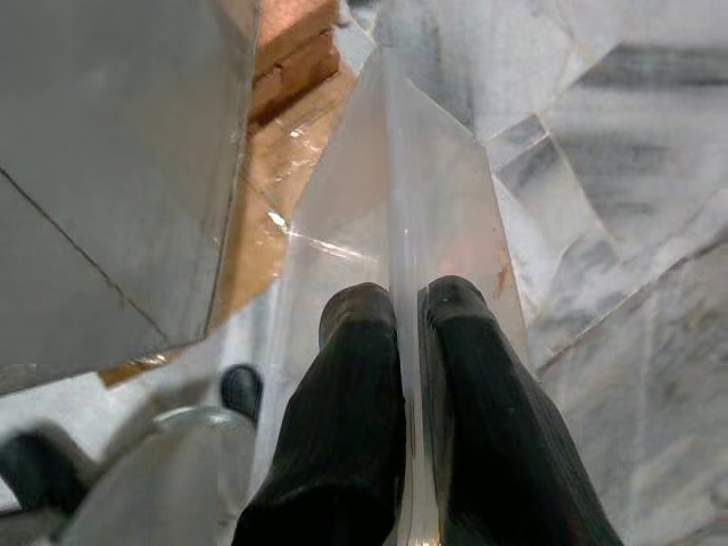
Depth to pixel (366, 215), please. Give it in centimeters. Roughly 15.4 centimeters
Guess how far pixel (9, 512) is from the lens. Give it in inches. Roughly 22.9 inches
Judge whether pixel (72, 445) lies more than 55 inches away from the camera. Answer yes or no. No
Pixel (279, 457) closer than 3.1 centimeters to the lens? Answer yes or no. No
